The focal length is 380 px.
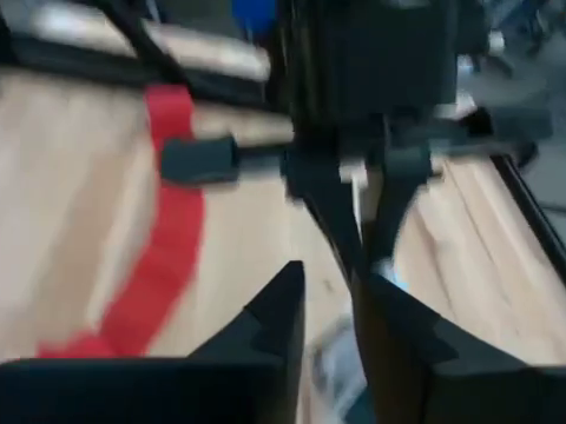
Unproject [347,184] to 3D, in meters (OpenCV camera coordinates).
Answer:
(0.031, -0.013, 0.179)

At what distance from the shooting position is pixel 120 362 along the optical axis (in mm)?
36

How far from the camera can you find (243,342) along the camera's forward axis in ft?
0.20

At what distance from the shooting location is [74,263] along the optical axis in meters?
0.34

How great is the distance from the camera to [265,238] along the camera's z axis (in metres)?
0.40

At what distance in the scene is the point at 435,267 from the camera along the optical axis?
1.425 feet

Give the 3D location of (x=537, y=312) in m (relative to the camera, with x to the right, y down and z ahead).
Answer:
(0.295, 0.117, 0.427)

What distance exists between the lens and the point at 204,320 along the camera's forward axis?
1.094 ft

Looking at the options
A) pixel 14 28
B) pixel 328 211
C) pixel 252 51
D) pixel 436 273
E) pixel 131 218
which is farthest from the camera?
pixel 252 51

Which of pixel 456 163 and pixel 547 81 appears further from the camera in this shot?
pixel 547 81

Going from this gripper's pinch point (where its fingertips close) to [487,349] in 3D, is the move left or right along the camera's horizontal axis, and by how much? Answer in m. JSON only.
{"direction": "right", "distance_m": 0.020}

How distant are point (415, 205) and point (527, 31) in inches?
138.12

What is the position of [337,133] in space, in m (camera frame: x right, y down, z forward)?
(0.026, -0.037, 0.179)

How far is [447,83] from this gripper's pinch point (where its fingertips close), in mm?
86

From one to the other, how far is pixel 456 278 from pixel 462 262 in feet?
0.10

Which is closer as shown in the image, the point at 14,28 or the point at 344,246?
the point at 344,246

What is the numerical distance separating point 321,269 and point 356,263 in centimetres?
21.5

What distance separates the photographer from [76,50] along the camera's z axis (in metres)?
0.50

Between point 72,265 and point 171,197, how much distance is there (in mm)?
114

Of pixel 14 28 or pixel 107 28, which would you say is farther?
pixel 107 28

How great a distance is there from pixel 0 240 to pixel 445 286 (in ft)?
1.44

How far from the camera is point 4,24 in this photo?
0.45m

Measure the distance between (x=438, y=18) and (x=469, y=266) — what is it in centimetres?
39.0

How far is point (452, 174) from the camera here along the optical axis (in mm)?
556

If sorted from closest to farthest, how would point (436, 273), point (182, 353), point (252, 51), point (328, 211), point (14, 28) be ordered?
point (328, 211)
point (182, 353)
point (436, 273)
point (14, 28)
point (252, 51)

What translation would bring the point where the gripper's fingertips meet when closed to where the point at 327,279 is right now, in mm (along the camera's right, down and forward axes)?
(31, 51, 280)

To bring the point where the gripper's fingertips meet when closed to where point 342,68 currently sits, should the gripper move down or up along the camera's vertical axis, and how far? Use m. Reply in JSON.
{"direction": "up", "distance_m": 0.075}
